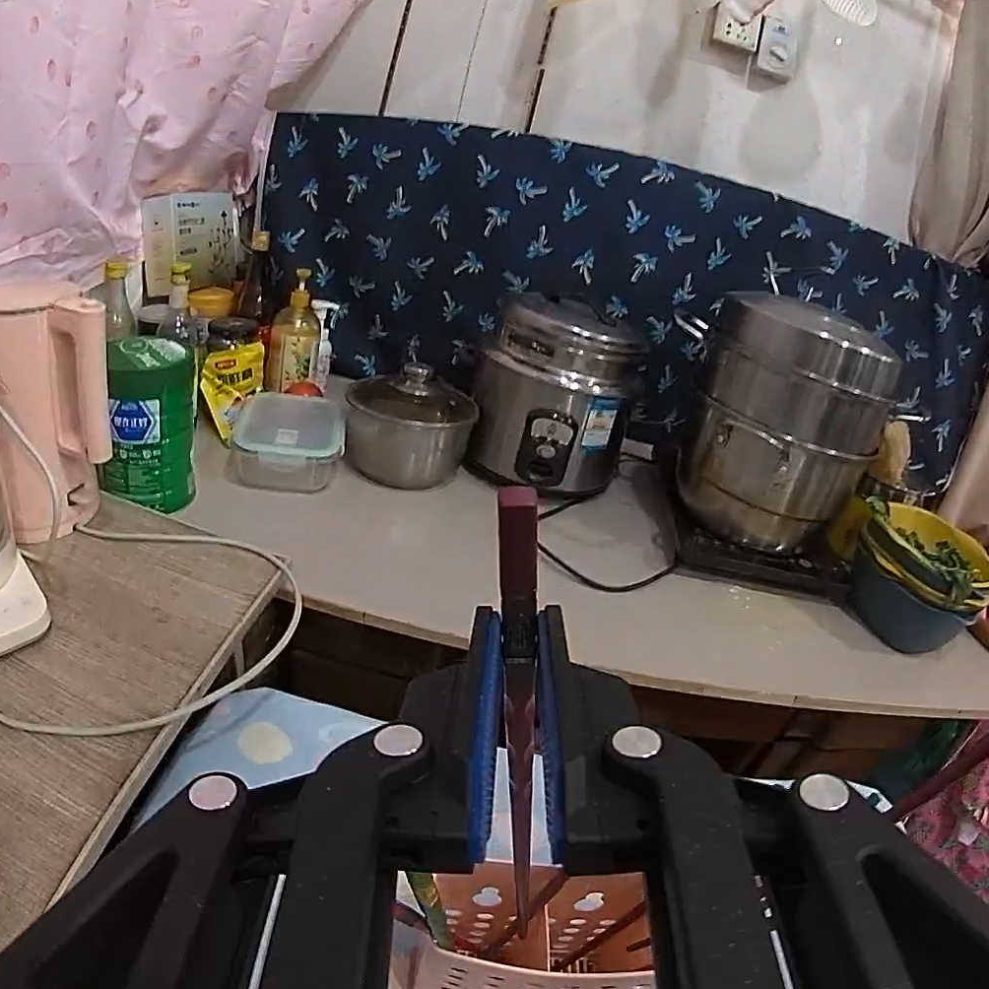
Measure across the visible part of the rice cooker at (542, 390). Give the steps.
Actual size ≈ 22.2 cm
Opposite edges: (478, 373), (628, 414)
Size in pixels = √((628 − 478)² + (414 − 373)²) = 156 px
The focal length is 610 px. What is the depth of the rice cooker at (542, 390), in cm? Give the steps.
Distance from the camera = focal length × actual size ÷ size in pixels = 610 × 22.2 ÷ 156 = 86.8 cm
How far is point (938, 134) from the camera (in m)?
0.90
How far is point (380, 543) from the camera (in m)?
0.70
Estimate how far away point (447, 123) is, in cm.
92.7
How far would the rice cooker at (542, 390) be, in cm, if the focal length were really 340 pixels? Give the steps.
Distance from the camera = focal length × actual size ÷ size in pixels = 340 × 22.2 ÷ 156 = 48.4 cm
